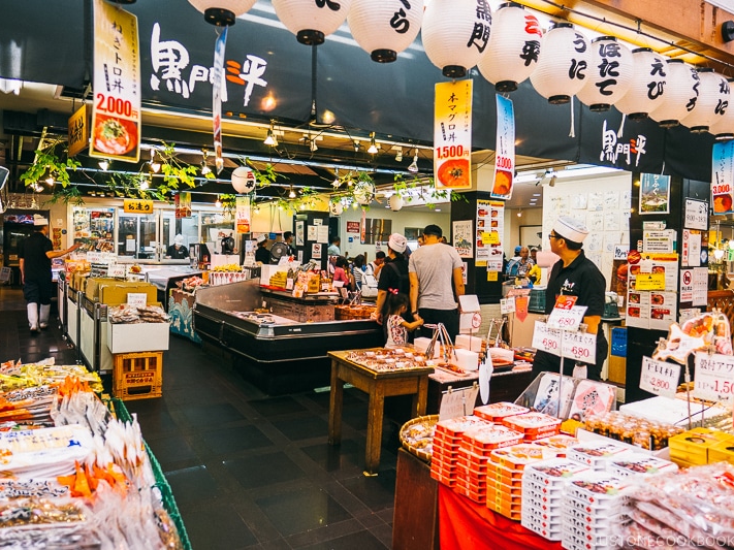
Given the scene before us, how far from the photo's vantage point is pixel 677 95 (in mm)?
3829

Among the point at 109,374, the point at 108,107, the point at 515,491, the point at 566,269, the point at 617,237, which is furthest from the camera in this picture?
the point at 617,237

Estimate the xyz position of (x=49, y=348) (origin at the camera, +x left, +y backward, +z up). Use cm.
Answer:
(530, -837, -122)

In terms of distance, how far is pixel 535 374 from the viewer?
4.03 meters

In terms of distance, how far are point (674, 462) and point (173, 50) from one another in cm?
350

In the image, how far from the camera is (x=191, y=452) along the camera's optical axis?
14.5ft

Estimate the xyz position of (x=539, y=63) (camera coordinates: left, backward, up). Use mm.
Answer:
(-1115, -3301, 1370)

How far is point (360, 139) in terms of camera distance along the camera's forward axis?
8.15 m

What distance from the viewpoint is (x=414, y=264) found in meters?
5.90

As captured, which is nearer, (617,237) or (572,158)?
(572,158)

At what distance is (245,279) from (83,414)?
7.02 meters

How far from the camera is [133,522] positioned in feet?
4.33

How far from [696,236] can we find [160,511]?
269 inches

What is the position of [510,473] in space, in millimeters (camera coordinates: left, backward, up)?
(-561, -1993, -775)

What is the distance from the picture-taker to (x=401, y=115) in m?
4.13

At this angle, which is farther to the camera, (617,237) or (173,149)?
(617,237)

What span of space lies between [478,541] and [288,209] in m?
13.6

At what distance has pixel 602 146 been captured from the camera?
537 cm

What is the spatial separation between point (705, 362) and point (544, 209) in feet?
33.6

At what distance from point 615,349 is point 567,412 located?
471cm

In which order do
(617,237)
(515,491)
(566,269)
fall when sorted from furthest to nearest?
(617,237) → (566,269) → (515,491)

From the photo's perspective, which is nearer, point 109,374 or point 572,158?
point 572,158

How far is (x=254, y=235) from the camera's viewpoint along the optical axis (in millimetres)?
17800
